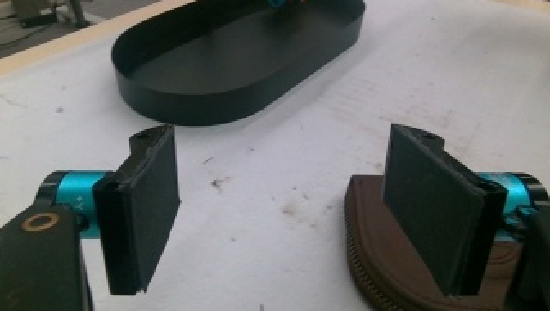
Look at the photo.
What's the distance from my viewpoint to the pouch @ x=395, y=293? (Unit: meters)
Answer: 0.164 meters
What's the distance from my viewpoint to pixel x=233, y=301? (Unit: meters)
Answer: 0.179 meters
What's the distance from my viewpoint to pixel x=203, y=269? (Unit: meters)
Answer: 0.190 meters
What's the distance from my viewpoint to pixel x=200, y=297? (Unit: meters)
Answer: 0.179 meters
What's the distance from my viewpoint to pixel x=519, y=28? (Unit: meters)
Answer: 0.435 meters
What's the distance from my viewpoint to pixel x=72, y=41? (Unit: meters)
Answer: 0.387 meters
